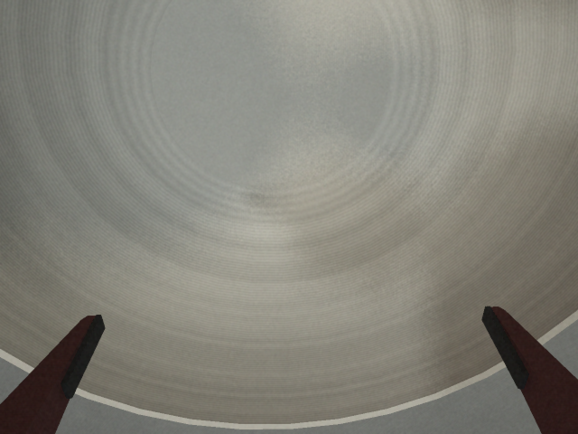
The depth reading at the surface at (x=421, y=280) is 6.2 inches.
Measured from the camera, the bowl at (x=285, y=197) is 6.7 inches away.
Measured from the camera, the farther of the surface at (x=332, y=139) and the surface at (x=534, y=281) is the surface at (x=332, y=139).
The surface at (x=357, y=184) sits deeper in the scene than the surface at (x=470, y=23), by 1.5 inches.
